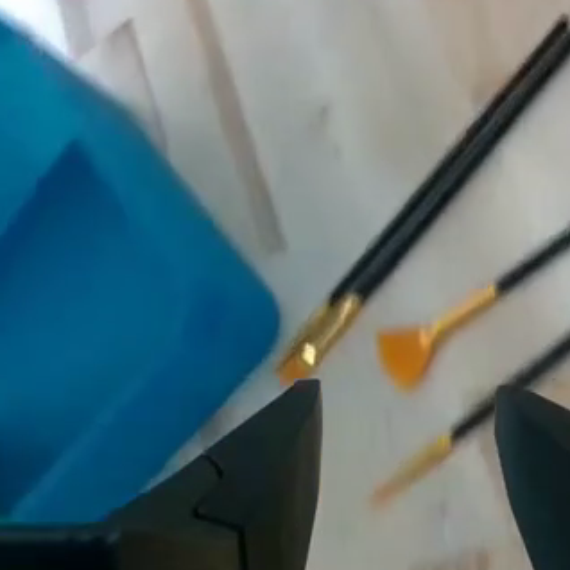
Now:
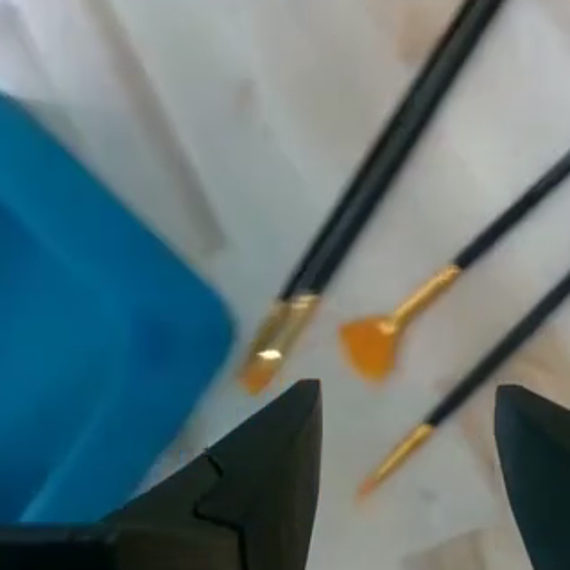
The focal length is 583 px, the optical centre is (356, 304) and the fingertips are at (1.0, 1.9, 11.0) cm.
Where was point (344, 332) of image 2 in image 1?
[382, 339]
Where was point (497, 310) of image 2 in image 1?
[532, 333]
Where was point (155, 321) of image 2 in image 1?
[206, 311]
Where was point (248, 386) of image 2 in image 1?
[283, 380]
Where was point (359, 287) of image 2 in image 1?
[402, 298]
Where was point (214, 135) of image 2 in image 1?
[288, 149]
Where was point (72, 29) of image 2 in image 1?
[178, 48]
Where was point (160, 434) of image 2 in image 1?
[194, 417]
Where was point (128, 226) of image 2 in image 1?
[198, 220]
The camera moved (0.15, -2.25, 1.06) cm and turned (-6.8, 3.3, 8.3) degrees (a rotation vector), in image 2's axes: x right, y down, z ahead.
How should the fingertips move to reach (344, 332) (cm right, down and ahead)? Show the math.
Same point in image 1: (382, 339)
Lens distortion: small
With the camera's turn undone = (382, 339) rotated by (6.8, -3.3, -8.3) degrees = (348, 268)
Disparity in y = 268 - 332 = -64 px
Pixels from centre = 268 - 304 = -36 px
Depth = (focal length * move down - pixels from centre * move ahead) / disparity = (583 * (-2.25) - (-36) * 1.06) / (-64) = (-1311.75 - (-38.16)) / (-64) = -1273.59 / (-64) = 19.9 cm
Right of the camera = (x - centre x) * depth / focal length = (344 - 356) * 19.9 / 583 = -0.4 cm
Down from the camera = (y - centre y) * depth / focal length = (332 - 304) * 19.9 / 583 = 1.0 cm
Offset = (right, down, depth) - fingertips = (-0.4, 1.0, 19.9) - (1.0, 1.9, 11.0) = (-1.4, -0.9, 8.9) cm
If I closed now, would that point be between the fingertips? no
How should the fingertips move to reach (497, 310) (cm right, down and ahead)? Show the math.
Same point in image 1: (532, 333)
Lens distortion: small
With the camera's turn undone = (532, 333) rotated by (6.8, -3.3, -8.3) degrees = (494, 241)
Disparity in y = 241 - 310 = -69 px
Pixels from centre = 241 - 304 = -63 px
Depth = (focal length * move down - pixels from centre * move ahead) / disparity = (583 * (-2.25) - (-63) * 1.06) / (-69) = (-1311.75 - (-66.78)) / (-69) = -1244.97 / (-69) = 18.0 cm
Right of the camera = (x - centre x) * depth / focal length = (497 - 356) * 18.0 / 583 = 4.4 cm
Down from the camera = (y - centre y) * depth / focal length = (310 - 304) * 18.0 / 583 = 0.2 cm
Offset = (right, down, depth) - fingertips = (4.4, 0.2, 18.0) - (1.0, 1.9, 11.0) = (3.4, -1.7, 7.0) cm
If I closed now, would that point be between the fingertips? no
